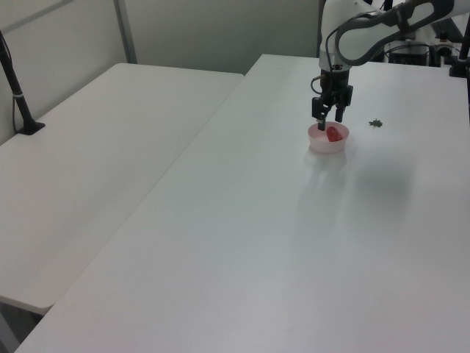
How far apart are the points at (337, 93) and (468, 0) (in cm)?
40.2
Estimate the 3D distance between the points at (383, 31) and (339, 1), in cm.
16.1
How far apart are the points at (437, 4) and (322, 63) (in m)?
0.324
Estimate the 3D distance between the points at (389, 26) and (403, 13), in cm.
3.6
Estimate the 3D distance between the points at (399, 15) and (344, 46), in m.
0.129
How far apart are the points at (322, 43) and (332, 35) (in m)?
0.046
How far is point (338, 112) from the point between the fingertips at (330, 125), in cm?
4.3
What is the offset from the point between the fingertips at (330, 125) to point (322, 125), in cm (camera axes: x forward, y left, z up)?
-3.5, 2.8, -0.4
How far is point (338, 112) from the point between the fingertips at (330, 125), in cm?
4.5
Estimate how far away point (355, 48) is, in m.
0.992
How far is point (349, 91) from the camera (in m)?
1.252
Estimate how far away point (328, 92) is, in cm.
119.8
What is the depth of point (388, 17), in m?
0.941
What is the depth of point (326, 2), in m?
1.088
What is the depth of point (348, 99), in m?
1.265
